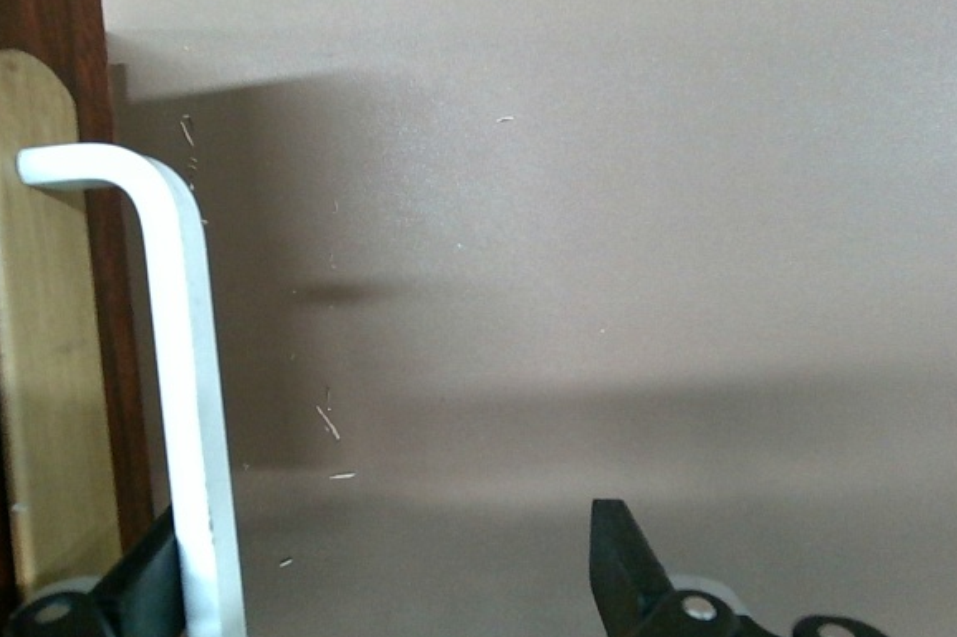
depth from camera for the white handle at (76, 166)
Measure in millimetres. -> 130
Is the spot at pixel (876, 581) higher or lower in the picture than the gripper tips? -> lower
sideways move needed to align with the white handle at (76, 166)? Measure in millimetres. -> 64 left
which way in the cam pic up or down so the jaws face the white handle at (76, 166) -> up
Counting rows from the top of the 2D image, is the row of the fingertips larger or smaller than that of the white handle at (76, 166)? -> larger
